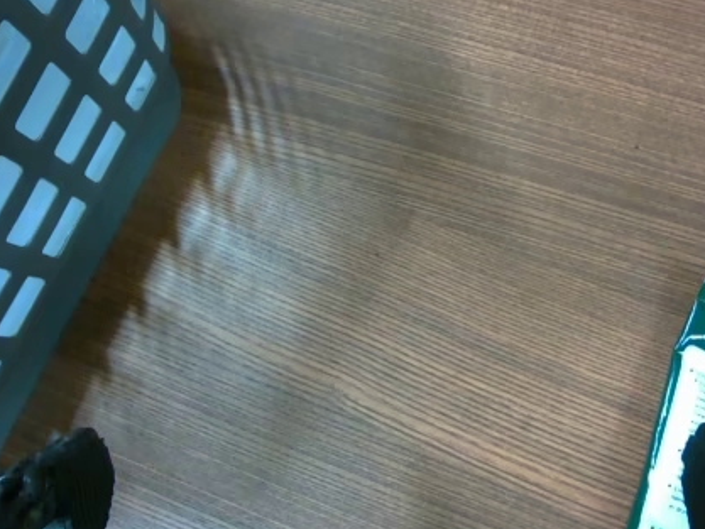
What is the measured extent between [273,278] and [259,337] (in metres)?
0.030

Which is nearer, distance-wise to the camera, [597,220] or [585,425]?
[585,425]

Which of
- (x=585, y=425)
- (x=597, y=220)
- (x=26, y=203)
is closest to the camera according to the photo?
(x=26, y=203)

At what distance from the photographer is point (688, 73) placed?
26.9 cm

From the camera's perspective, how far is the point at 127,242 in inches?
11.69

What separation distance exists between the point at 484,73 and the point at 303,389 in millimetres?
188

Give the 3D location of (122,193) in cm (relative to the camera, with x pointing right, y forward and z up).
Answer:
(-11.4, 28.4, 3.5)

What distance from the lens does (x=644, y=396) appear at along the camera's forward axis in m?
0.237

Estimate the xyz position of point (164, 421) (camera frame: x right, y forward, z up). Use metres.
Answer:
(-0.089, 0.271, -0.075)

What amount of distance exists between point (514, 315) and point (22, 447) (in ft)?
0.809

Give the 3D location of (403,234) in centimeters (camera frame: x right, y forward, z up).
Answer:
(2.6, 27.3, 1.5)

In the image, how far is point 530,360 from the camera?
24.9 centimetres

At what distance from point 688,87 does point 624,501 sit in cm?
20.7

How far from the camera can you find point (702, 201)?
0.829 feet

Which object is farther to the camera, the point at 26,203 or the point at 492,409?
the point at 492,409

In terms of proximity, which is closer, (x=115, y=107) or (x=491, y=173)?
(x=115, y=107)

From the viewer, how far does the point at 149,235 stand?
0.296 meters

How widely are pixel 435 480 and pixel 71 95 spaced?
0.712ft

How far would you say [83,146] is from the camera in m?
0.234

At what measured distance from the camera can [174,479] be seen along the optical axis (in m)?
0.263

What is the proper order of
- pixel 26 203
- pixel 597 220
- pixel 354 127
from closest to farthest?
1. pixel 26 203
2. pixel 597 220
3. pixel 354 127

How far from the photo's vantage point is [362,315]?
0.876 feet

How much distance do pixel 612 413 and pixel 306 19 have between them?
26.2 cm
